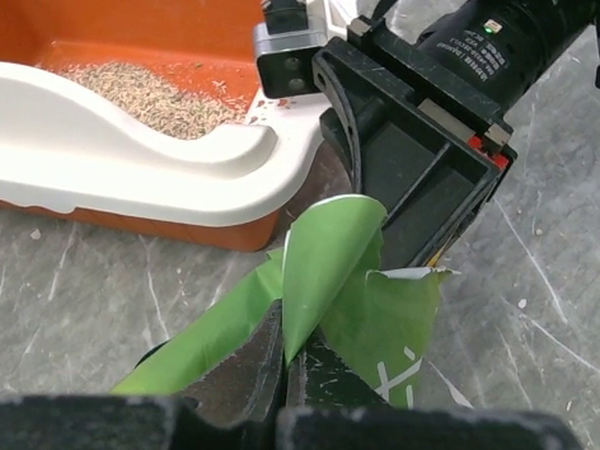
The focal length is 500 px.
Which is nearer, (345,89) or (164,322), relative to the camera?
(345,89)

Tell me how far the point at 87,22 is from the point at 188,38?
11.4cm

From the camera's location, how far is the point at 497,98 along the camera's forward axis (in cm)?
23.8

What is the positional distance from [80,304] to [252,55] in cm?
29.0

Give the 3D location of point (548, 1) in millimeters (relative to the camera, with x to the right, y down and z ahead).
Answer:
(121, -109, 244)

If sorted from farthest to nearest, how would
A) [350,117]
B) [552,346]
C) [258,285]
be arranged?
[552,346], [350,117], [258,285]

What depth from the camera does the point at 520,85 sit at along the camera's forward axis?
0.245 m

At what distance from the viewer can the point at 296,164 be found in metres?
0.303

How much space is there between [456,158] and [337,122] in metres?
0.081

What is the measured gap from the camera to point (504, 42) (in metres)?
0.238

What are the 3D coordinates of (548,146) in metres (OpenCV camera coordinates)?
(0.222, -0.070, 0.440)

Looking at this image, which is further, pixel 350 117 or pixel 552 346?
pixel 552 346

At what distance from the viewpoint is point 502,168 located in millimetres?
217

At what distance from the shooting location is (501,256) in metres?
0.382

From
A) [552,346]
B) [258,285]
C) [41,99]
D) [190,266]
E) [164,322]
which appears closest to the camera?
[258,285]

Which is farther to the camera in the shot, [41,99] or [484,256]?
[484,256]

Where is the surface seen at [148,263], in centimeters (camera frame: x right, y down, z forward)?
(-12.2, 3.2, 40.3)

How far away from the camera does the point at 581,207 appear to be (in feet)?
1.318

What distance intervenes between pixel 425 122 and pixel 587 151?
29.6 centimetres

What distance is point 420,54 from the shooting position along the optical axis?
0.748 feet

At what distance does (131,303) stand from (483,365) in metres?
0.264

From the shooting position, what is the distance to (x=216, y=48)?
1.697 feet

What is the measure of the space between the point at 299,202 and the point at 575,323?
0.760 feet
